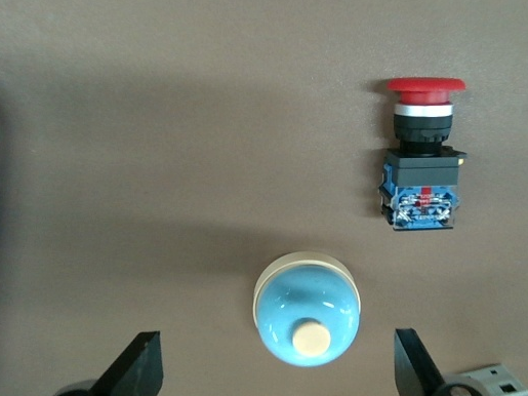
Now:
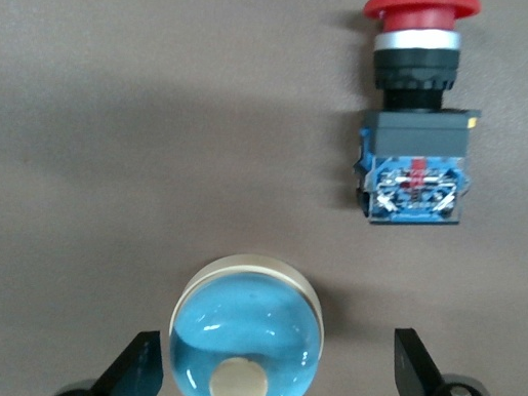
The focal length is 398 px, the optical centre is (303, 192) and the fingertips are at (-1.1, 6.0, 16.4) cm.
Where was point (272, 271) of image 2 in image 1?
[323, 263]
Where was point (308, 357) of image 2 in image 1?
[352, 319]
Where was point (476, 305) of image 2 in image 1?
[465, 280]
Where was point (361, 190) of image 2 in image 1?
[386, 206]
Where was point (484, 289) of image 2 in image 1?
[471, 269]
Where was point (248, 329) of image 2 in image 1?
[314, 302]
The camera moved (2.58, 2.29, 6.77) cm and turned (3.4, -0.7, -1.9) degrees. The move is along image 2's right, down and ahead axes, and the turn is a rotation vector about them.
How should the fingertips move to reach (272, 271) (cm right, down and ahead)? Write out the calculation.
Same point in image 1: (323, 263)
Lens distortion: small
With the camera's turn undone = (323, 263) rotated by (-3.4, 0.7, 1.9) degrees = (325, 288)
Shift in x = 325 - 272 = 53 px
Pixels from centre = 325 - 303 = 22 px
Depth = (focal length * move right - pixels from centre * move ahead) / shift = (398 * 2.58 - 22 * 6.77) / 53 = (1026.84 - 148.94) / 53 = 877.9 / 53 = 16.6 cm
Right of the camera = (x - centre x) * depth / focal length = (272 - 303) * 16.6 / 398 = -1.3 cm
Down from the camera = (y - centre y) * depth / focal length = (271 - 192) * 16.6 / 398 = 3.3 cm
Offset = (right, down, depth) - fingertips = (-1.3, 3.3, 16.6) - (-1.1, 6.0, 16.4) = (-0.2, -2.7, 0.2) cm
Would closing now pinch that exact spot? no
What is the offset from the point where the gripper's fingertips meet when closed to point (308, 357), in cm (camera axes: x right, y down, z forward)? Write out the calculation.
Same point in image 1: (352, 319)
Lens distortion: small
With the camera's turn undone = (352, 319) rotated by (-3.4, 0.7, 1.9) degrees = (353, 347)
Shift in x = 353 - 308 = 45 px
Pixels from centre = 353 - 303 = 50 px
Depth = (focal length * move right - pixels from centre * move ahead) / shift = (398 * 2.58 - 50 * 6.77) / 45 = (1026.84 - 338.5) / 45 = 688.34 / 45 = 15.3 cm
Right of the camera = (x - centre x) * depth / focal length = (308 - 303) * 15.3 / 398 = 0.2 cm
Down from the camera = (y - centre y) * depth / focal length = (357 - 192) * 15.3 / 398 = 6.3 cm
Offset = (right, down, depth) - fingertips = (0.2, 6.3, 15.3) - (-1.1, 6.0, 16.4) = (1.3, 0.3, -1.1) cm
Would closing now pinch that exact spot? yes
